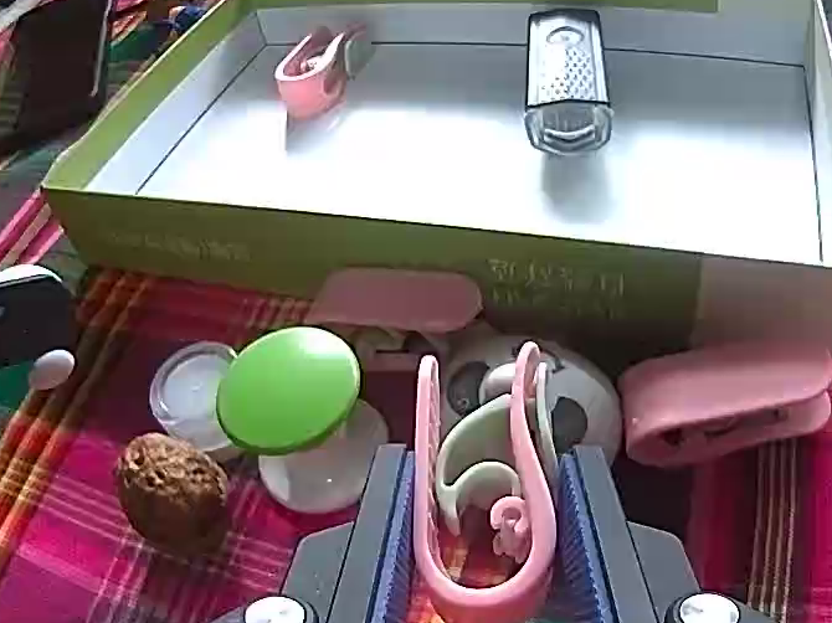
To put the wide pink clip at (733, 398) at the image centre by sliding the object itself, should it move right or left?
left
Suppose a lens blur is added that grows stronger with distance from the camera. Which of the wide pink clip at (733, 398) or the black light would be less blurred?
the wide pink clip
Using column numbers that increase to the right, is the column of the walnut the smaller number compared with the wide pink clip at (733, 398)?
yes
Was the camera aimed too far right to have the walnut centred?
yes
